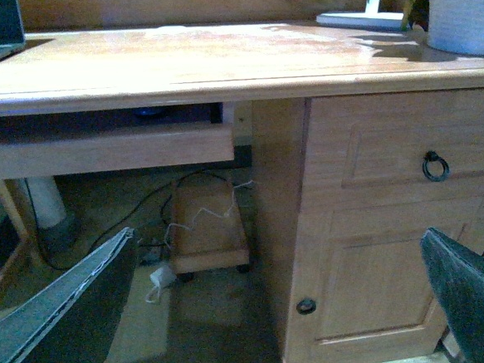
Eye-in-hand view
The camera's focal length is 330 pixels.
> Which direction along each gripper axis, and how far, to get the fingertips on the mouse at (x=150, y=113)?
left 5.3 in / down 3.2 in / forward 12.8 in
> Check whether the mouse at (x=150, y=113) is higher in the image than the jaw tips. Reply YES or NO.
YES
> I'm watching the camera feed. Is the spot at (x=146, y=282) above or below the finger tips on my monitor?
below
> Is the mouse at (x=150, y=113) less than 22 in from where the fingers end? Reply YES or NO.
YES
